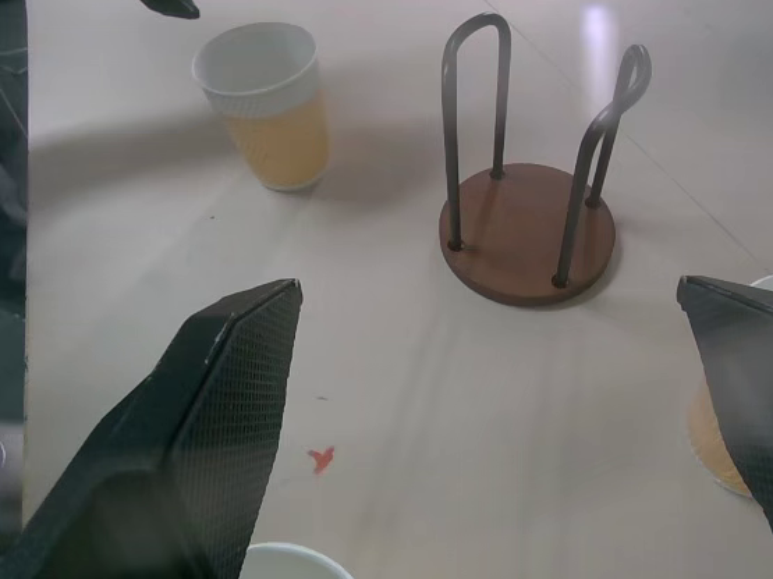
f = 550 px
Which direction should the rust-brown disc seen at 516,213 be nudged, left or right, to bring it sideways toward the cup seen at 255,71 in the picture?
left
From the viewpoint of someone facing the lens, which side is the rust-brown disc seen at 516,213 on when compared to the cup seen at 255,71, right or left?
left
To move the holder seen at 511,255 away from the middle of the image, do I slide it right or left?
right
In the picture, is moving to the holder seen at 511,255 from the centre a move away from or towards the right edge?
towards
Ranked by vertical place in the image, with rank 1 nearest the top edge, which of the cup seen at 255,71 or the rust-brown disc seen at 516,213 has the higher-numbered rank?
the rust-brown disc
